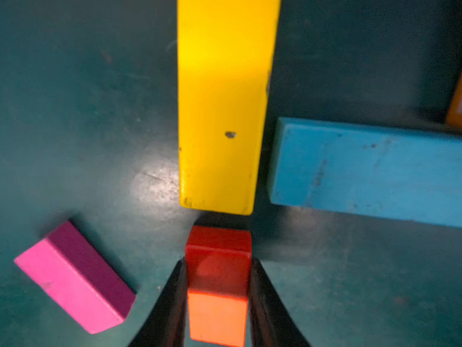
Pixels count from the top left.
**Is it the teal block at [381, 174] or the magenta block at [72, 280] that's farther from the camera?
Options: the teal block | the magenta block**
the magenta block

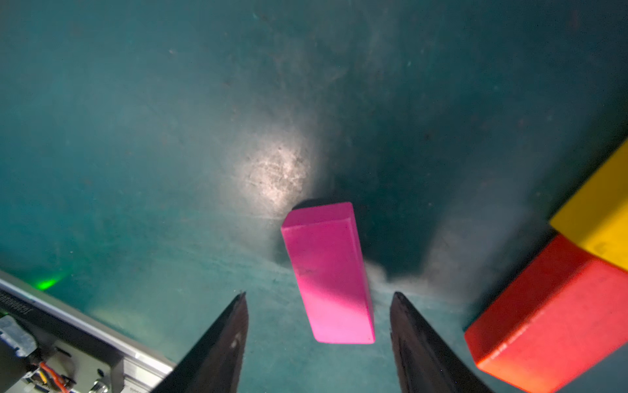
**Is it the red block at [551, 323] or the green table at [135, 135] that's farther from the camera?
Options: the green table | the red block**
the green table

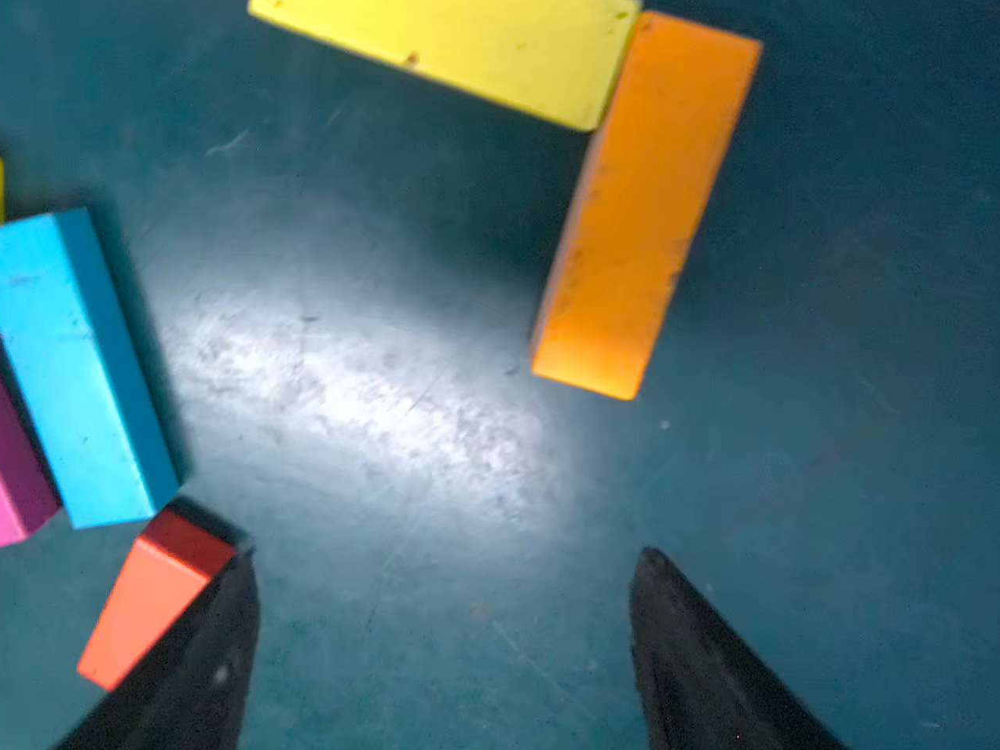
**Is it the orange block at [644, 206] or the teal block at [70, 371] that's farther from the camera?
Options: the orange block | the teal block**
the teal block

